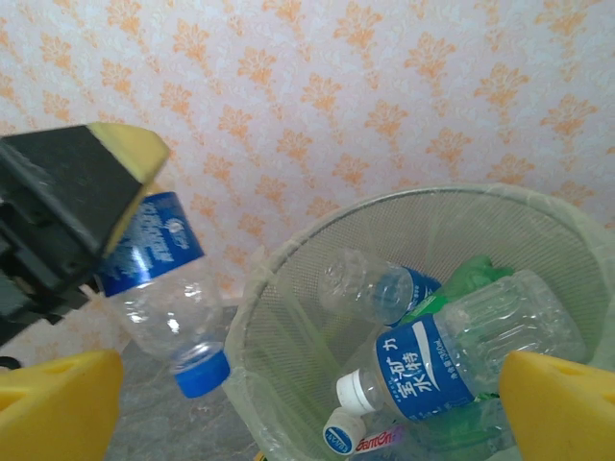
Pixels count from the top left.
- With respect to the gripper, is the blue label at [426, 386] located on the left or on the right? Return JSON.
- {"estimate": "right"}
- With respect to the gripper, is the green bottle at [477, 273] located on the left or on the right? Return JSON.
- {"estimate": "right"}
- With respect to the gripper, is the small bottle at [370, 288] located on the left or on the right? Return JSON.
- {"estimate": "right"}
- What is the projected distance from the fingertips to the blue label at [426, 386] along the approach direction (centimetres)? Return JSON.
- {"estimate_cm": 10}
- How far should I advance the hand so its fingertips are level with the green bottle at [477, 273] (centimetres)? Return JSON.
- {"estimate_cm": 22}
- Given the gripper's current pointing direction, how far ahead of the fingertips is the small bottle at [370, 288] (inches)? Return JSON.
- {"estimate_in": 9}
